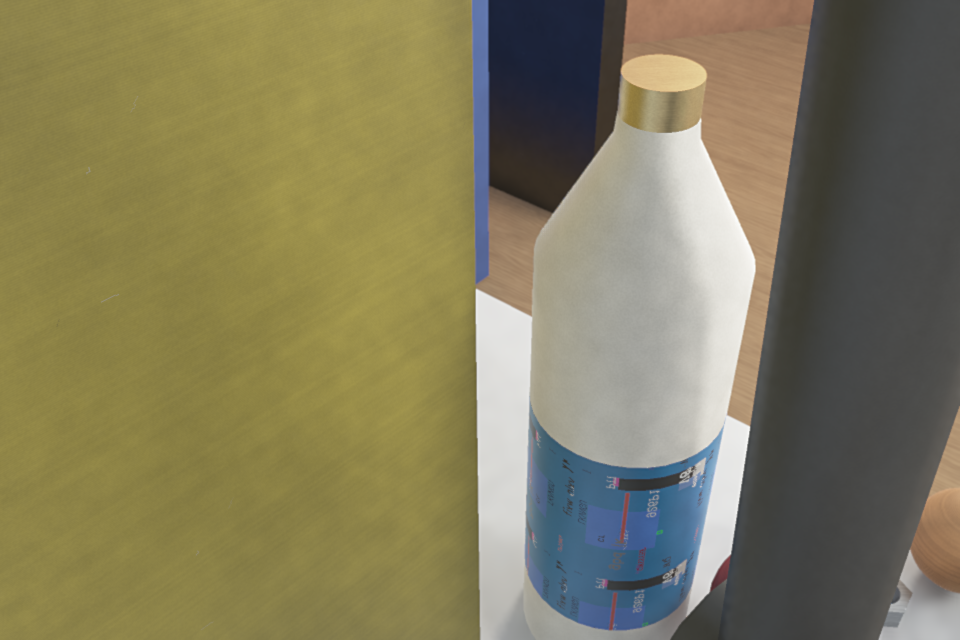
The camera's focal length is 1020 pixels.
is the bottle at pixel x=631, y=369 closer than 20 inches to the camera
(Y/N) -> Y
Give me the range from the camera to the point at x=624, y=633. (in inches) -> 19.6 inches
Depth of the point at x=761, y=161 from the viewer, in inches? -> 84.4 inches
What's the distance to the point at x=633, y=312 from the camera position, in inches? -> 14.8 inches
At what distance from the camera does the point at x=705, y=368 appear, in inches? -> 15.7 inches
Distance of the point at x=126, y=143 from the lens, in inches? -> 9.8 inches
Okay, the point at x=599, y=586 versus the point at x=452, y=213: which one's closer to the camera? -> the point at x=452, y=213
